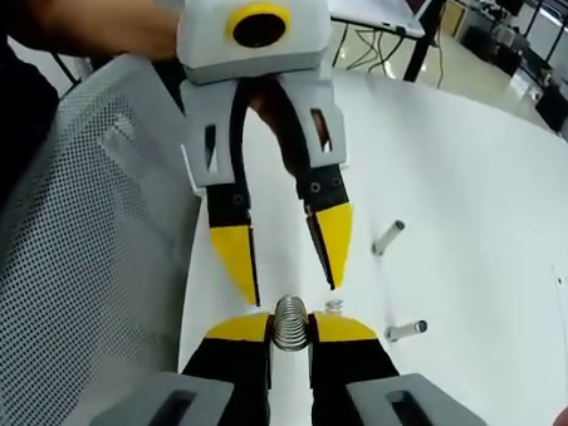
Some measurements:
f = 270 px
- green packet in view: no
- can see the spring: yes
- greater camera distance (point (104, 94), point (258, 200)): point (258, 200)
